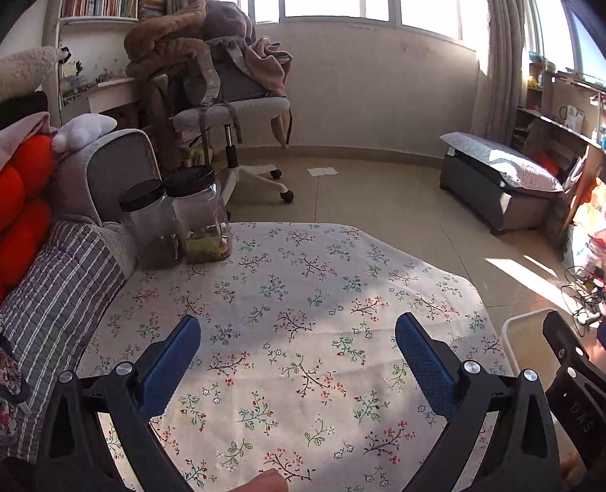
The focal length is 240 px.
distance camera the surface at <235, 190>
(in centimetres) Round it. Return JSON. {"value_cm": 127}
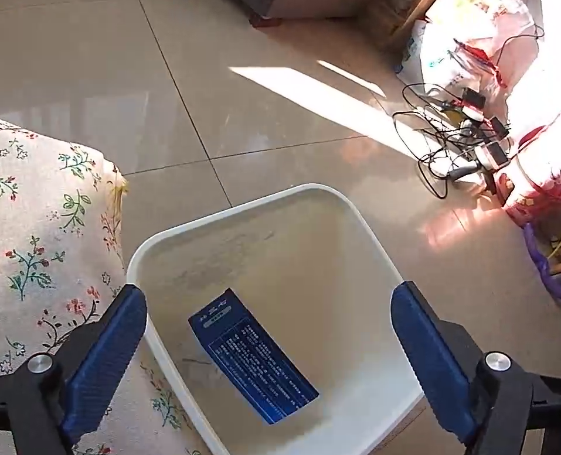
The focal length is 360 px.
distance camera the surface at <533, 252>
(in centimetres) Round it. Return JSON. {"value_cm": 96}
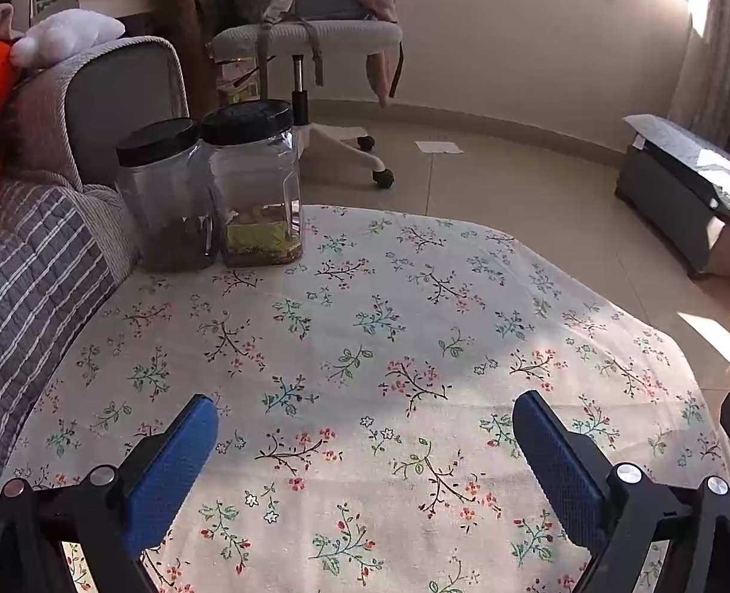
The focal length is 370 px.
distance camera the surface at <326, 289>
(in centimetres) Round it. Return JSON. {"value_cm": 36}
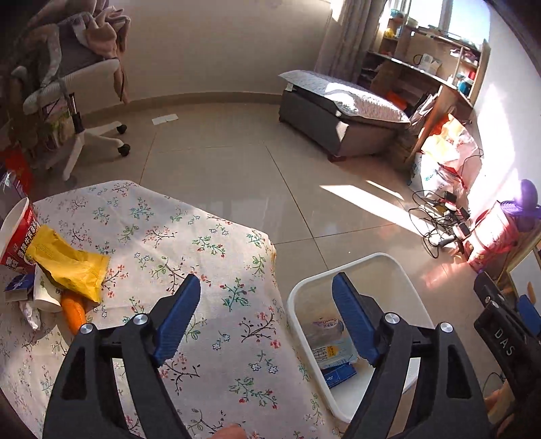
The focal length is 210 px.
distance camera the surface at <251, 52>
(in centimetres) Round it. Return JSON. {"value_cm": 114}
